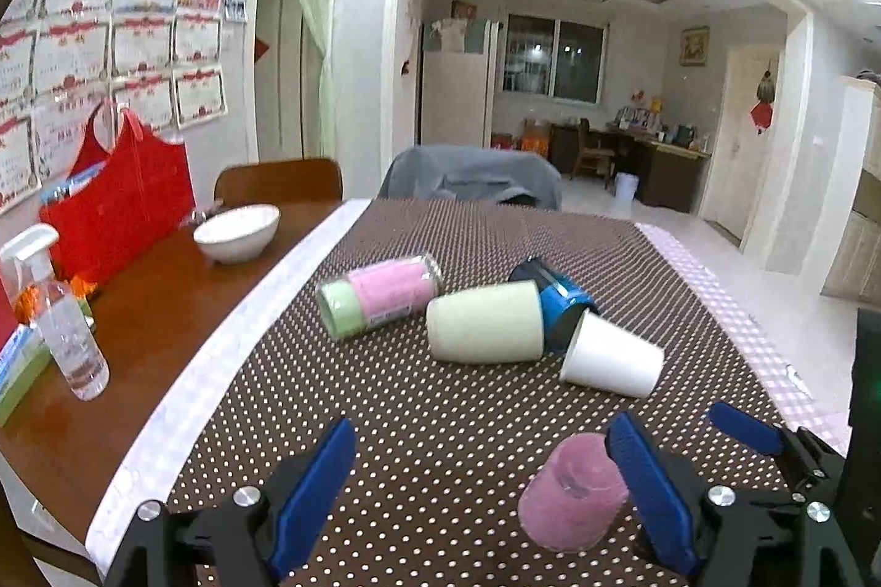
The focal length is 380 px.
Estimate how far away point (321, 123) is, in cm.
195.7
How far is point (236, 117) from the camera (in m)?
1.09
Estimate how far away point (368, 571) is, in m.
0.20
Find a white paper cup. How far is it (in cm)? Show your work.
Pixel: (606, 357)
Endpoints: (603, 390), (625, 330)
Size in the image = sqrt((625 - 603)**2 + (390 - 330)**2) = 64 px
Physical size ~ 5.9 cm
Distance = focal length * physical size / size in the image = 380 * 5.9 / 64 = 35.0 cm
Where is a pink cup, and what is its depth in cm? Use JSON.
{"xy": [575, 496], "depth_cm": 19.3}
